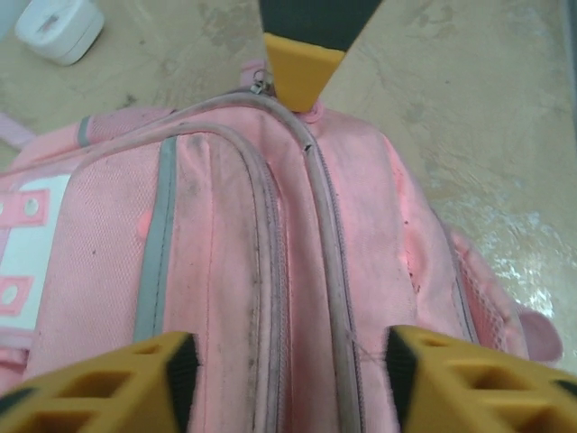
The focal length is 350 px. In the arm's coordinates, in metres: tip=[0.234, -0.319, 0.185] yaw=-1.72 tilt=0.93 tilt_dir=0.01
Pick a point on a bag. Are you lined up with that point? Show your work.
Bag: at (259, 179)
Where the gripper would land, going straight down: (338, 368)
Offset right in the picture ≈ -0.019 m
Offset up in the picture ≈ 0.070 m
Picture right, in the arm's axes = (cos(yaw), sin(yaw)) = (cos(-1.72), sin(-1.72)) = (-0.149, -0.989)
Picture up, in the arm's axes = (-sin(yaw), cos(yaw)) = (0.989, -0.149)
Move = offset right * picture right + offset up * picture up = -0.019 * (-0.149, -0.989) + 0.070 * (0.989, -0.149) = (0.072, 0.008) m
Goal = tip + move = (0.234, -0.319) + (0.072, 0.008) = (0.306, -0.311) m
Length of the move = sqrt(0.072^2 + 0.008^2) = 0.072 m
Lined up (within 0.02 m)? 0.072 >= 0.02, so no
